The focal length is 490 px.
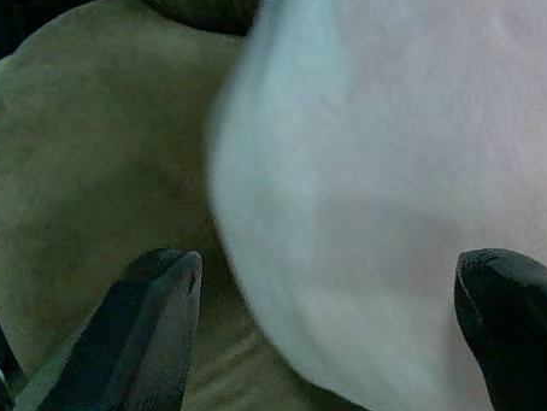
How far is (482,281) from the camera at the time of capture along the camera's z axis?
8.8 cm

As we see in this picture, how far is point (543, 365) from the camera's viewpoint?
69 mm

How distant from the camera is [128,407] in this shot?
0.061m

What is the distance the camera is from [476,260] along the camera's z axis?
93 millimetres

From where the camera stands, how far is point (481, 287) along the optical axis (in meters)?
0.089

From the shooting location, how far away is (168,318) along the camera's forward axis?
0.078 meters

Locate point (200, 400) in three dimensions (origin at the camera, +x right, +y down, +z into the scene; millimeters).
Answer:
(-67, 179, 444)

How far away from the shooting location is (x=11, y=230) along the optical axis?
0.515m

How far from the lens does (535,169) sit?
0.102m

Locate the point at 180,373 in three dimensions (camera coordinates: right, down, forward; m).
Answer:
(-0.016, 0.030, 0.085)

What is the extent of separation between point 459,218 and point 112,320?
8.3cm

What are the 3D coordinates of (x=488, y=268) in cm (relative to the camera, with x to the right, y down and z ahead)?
(3.9, 1.1, 8.6)

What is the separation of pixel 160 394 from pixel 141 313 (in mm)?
13

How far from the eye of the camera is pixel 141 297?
7.6cm
